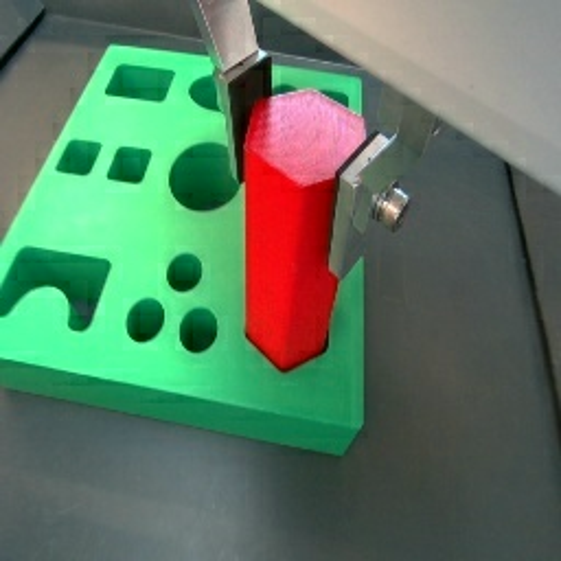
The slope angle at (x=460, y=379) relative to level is 0°.
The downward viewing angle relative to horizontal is 57°.
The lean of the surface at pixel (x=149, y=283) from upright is 89°.
